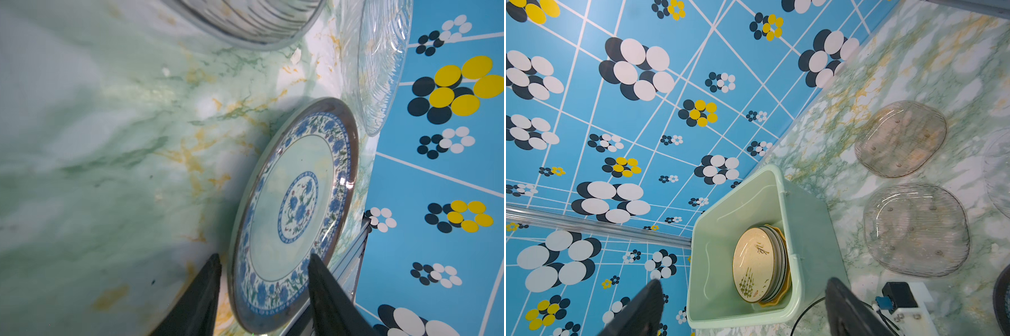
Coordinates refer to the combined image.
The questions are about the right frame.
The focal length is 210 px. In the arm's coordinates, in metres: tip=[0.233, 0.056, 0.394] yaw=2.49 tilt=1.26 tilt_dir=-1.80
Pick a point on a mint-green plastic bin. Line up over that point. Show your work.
Mint-green plastic bin: at (786, 196)
Where the gripper would land: (953, 312)
Offset right in the image ~ -0.128 m
Offset up in the image ~ 0.168 m
Image right, in the arm's axes = (cos(yaw), sin(yaw)) = (cos(2.49), sin(2.49)) = (-0.795, 0.606)
Image up, in the arm's axes = (-sin(yaw), cos(yaw)) = (-0.606, -0.795)
Move = offset right * image right + offset up * image up = -0.128 * (-0.795, 0.606) + 0.168 * (-0.606, -0.795) = (0.000, -0.211) m
New position = tip + move = (0.233, 0.056) + (0.000, -0.211) = (0.233, -0.155) m
Length of the move = sqrt(0.000**2 + (-0.211)**2) = 0.211 m
Lined up before moving (within 0.02 m)? 0.211 >= 0.02, so no
